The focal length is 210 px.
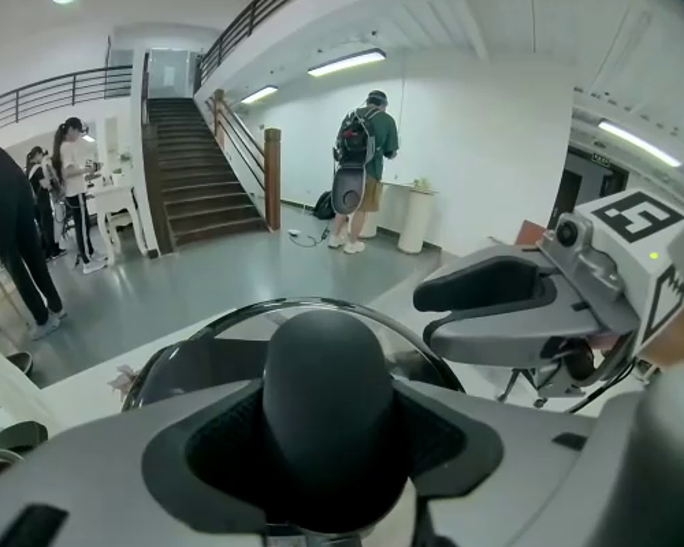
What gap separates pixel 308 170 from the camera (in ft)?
11.61

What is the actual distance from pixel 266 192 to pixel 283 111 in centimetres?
246.8

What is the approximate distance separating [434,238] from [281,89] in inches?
164.35

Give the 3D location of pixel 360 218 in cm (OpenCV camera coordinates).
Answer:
(20.0, -59.0, 216.7)

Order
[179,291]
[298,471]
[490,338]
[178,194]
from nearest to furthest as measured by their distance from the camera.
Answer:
1. [298,471]
2. [490,338]
3. [179,291]
4. [178,194]

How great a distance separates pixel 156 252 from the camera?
164.1cm

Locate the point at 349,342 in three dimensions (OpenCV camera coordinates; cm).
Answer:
(0.4, 3.7, 10.7)

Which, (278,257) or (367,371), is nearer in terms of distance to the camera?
(367,371)

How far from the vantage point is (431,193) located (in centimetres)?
205.8

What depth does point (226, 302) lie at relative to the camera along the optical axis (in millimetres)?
1297

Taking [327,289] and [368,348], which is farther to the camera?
[327,289]

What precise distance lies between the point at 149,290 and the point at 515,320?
1.99m

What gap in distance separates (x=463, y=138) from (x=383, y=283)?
1929mm

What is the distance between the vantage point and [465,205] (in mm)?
2175

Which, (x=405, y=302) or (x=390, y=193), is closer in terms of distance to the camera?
(x=405, y=302)

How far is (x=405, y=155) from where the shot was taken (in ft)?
7.98

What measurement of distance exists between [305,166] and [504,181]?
10.177 ft

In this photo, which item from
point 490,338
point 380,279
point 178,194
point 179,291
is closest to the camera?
point 490,338

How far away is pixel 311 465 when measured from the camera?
0.07 meters

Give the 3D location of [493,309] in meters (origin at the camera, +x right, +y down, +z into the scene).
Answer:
(0.088, 0.020, 0.106)

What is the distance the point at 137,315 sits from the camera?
1.03 m

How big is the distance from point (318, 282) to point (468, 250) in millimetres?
1851

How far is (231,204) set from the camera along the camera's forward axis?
251.2cm
